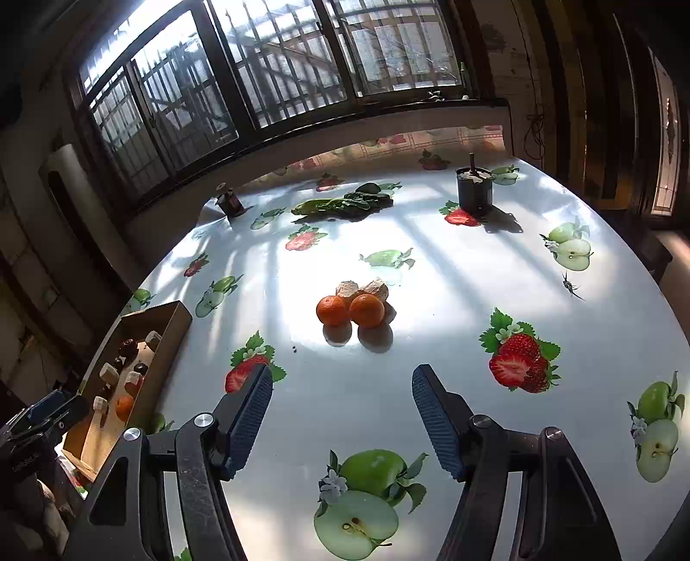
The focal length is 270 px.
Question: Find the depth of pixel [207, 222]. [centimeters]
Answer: 69.4 cm

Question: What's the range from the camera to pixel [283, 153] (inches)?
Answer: 46.4 in

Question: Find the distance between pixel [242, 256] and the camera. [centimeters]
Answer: 46.2 cm

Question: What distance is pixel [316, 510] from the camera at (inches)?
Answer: 5.8 in

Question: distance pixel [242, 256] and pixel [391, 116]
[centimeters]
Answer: 102.1 cm

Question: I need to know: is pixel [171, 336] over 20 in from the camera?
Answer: no

